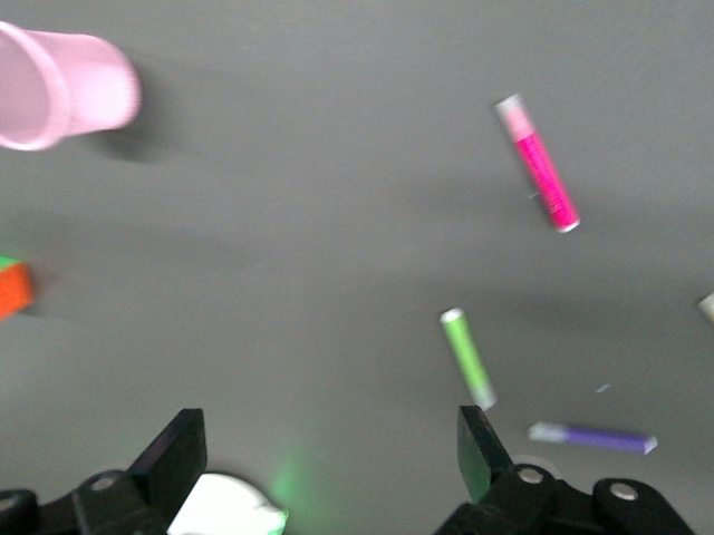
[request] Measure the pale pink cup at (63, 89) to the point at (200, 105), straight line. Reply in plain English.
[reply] About 111 millimetres apart.
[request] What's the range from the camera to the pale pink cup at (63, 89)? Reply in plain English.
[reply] 316 millimetres, roughly.
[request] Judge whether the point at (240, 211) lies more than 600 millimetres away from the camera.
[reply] nope
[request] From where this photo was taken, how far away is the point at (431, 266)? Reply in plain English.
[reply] I'd say 437 millimetres.
